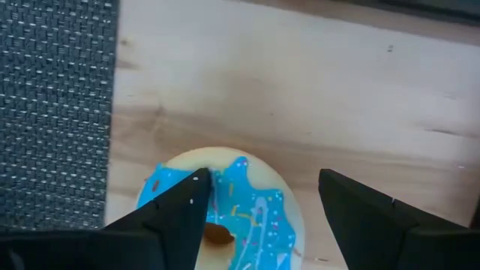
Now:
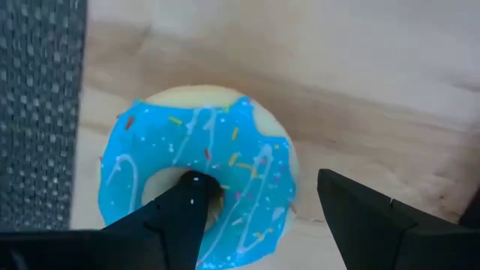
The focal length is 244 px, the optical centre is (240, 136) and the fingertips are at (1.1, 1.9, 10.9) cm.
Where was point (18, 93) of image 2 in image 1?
[59, 167]
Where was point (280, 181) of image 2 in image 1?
[279, 229]
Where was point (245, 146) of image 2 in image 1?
[242, 199]
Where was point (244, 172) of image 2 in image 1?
[246, 222]
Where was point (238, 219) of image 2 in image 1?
[247, 264]
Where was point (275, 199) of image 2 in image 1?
[277, 246]
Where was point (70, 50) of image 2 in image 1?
[99, 131]
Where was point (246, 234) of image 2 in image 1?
out of view
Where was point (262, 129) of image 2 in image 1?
[254, 184]
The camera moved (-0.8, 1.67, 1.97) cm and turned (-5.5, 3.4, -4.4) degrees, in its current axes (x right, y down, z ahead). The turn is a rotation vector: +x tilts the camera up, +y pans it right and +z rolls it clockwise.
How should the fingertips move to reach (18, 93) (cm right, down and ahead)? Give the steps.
In image 1: (59, 167)
Lens distortion: small
Corrected for the turn = (59, 167) rotated by (5.5, -3.4, 4.4) degrees = (35, 129)
Shift in y = 129 - 93 = 36 px
Pixels from centre = 129 - 136 = -7 px
Depth = (focal length × move down - pixels from centre × move ahead) / shift = (244 × 1.67 - (-7) × 1.97) / 36 = (407.48 - (-13.79)) / 36 = 421.27 / 36 = 11.7 cm
Right of the camera ≈ -10.8 cm
Down from the camera ≈ -2.1 cm
From the fingertips = (right, down, depth) - fingertips = (-10.8, -2.1, 11.7) - (1.1, 1.9, 10.9) = (-11.9, -4.0, 0.8) cm
Between the fingers? no
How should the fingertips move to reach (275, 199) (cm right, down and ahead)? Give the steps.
In image 1: (277, 246)
Lens distortion: small
Corrected for the turn = (277, 246) rotated by (5.5, -3.4, 4.4) degrees = (254, 220)
Shift in x = 254 - 275 = -21 px
Pixels from centre = 254 - 240 = 14 px
Depth = (focal length × move right - pixels from centre × move ahead) / shift = (244 × (-0.8) - 14 × 1.97) / (-21) = (-195.2 - 27.58) / (-21) = -222.78 / (-21) = 10.6 cm
Right of the camera = (x - centre x) × depth / focal length = (275 - 240) × 10.6 / 244 = 1.5 cm
Down from the camera = (y - centre y) × depth / focal length = (199 - 136) × 10.6 / 244 = 2.7 cm
From the fingertips = (right, down, depth) - fingertips = (1.5, 2.7, 10.6) - (1.1, 1.9, 10.9) = (0.4, 0.8, -0.3) cm
Between the fingers? yes
